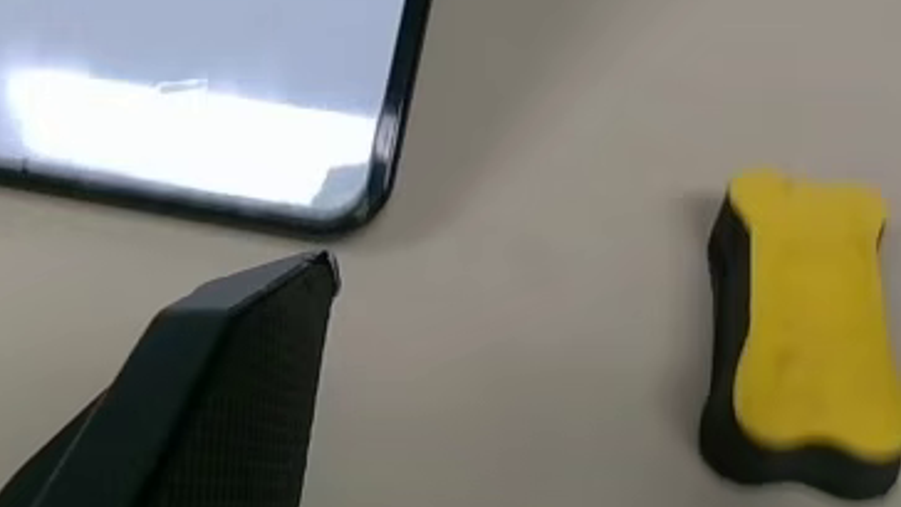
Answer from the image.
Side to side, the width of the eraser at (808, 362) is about 3.5 centimeters.
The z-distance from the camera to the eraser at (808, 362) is 18.8 centimeters.
